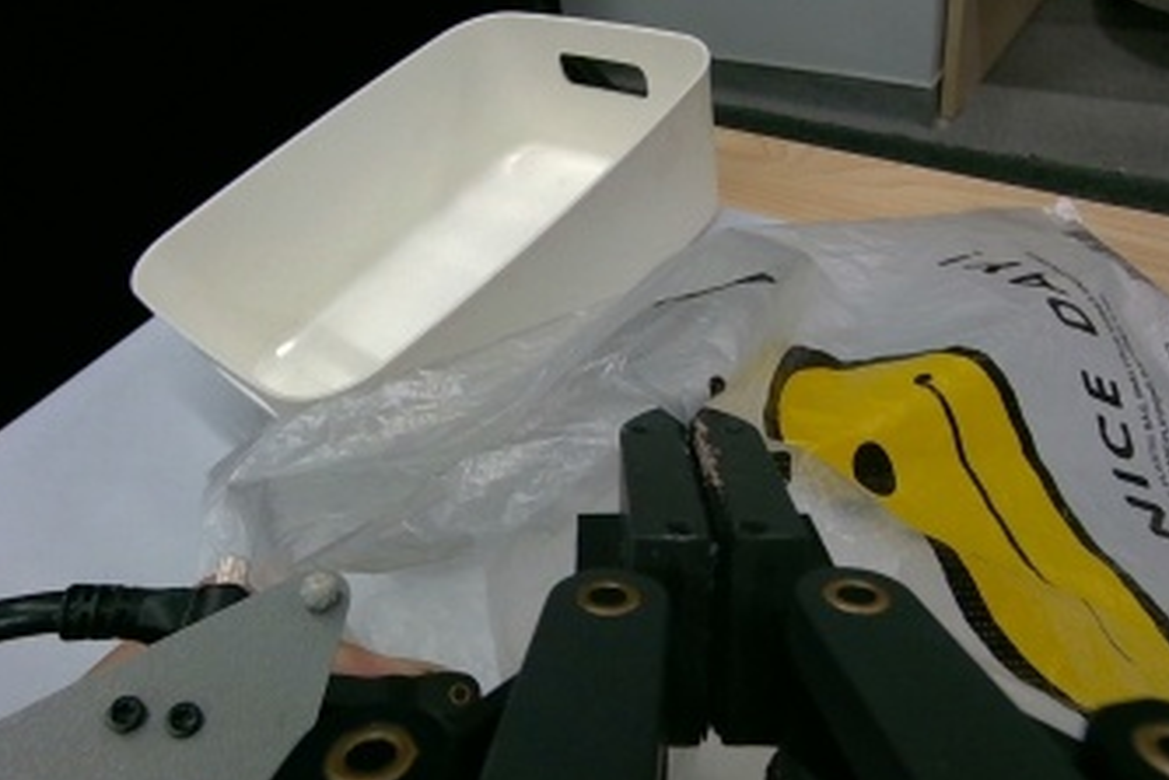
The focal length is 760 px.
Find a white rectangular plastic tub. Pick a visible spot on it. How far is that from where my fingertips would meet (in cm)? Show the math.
Where the fingertips would meet: at (667, 460), depth ~ 11.2 cm
White rectangular plastic tub: at (498, 183), depth ~ 51.9 cm
Forward = object depth - fingertip depth = 51.9 - 11.2 = 40.7 cm
Right of the fingertips ~ -8.2 cm
Down from the fingertips ~ -15.9 cm
Distance = sqrt(forward**2 + right**2 + down**2) = sqrt(40.7**2 + (-8.2)**2 + (-15.9)**2) = 44.5 cm
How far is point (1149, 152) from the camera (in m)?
1.248
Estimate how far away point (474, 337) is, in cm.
31.3
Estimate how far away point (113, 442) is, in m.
0.449
